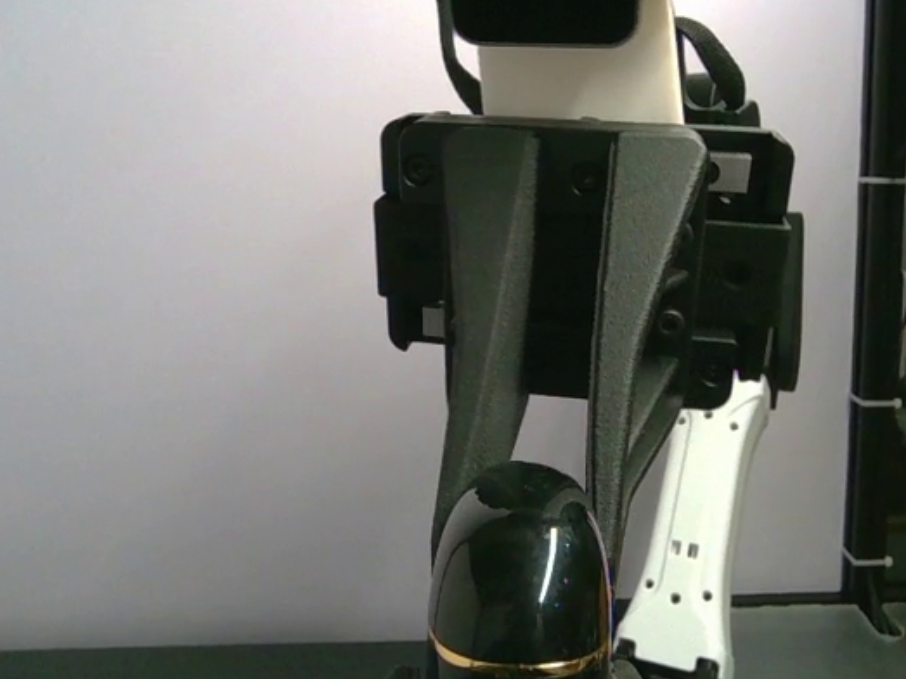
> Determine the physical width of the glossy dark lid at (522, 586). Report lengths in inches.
About 0.8 in across.
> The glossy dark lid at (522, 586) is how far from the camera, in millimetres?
It's 82 mm away.
